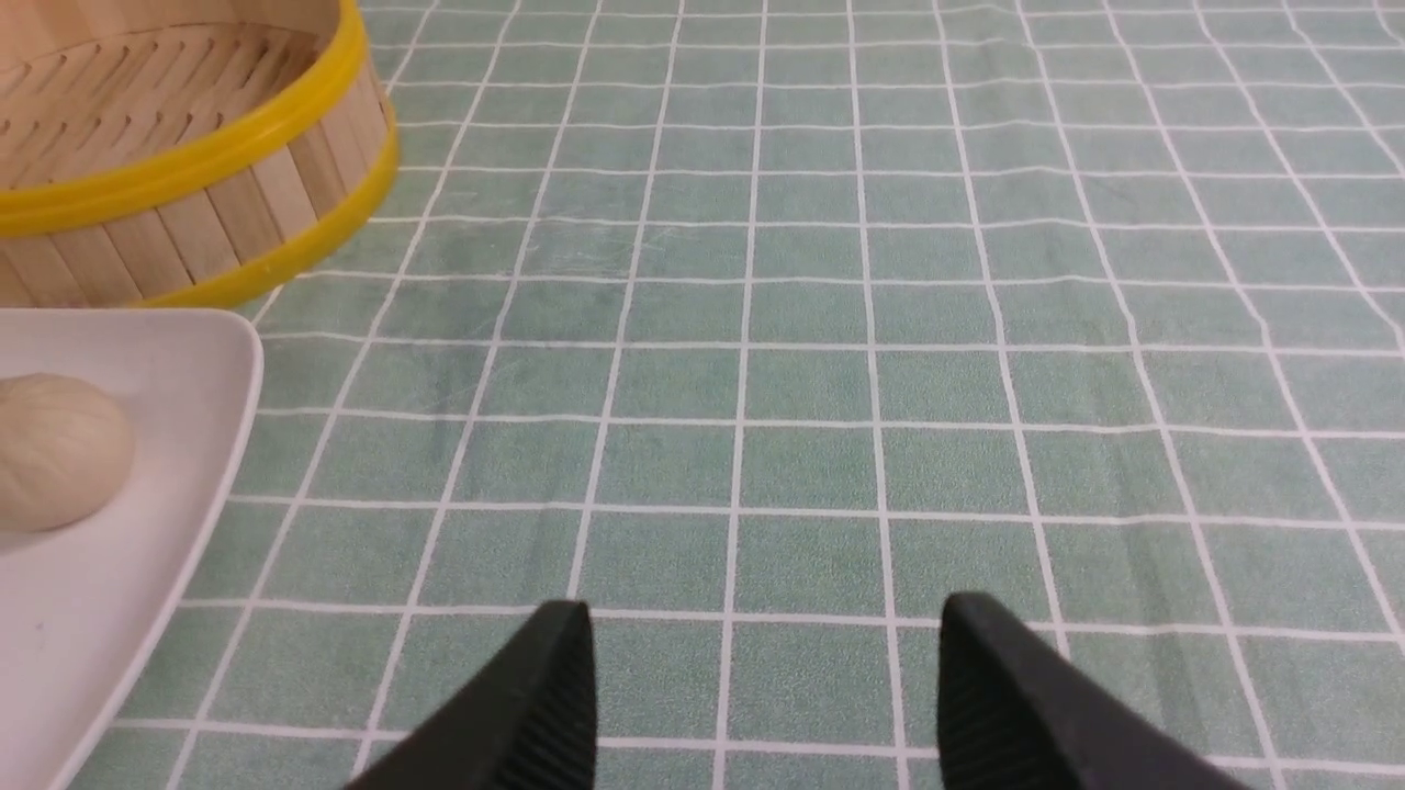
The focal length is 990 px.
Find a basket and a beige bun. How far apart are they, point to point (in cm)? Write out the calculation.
Basket: pixel (220, 166), depth ≈ 36.6 cm
Beige bun: pixel (56, 449), depth ≈ 29.9 cm
Offset in the image plane ≈ 10.2 cm
Depth offset = 36.6 - 29.9 = 6.7 cm
Straight-line distance = sqrt(offset in the image plane^2 + depth offset^2) = sqrt(10.2^2 + 6.7^2) = 12.2 cm
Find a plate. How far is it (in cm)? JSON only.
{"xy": [165, 549], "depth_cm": 30.6}
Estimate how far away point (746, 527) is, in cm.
31.4
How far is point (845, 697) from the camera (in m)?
0.27
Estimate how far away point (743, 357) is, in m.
0.37
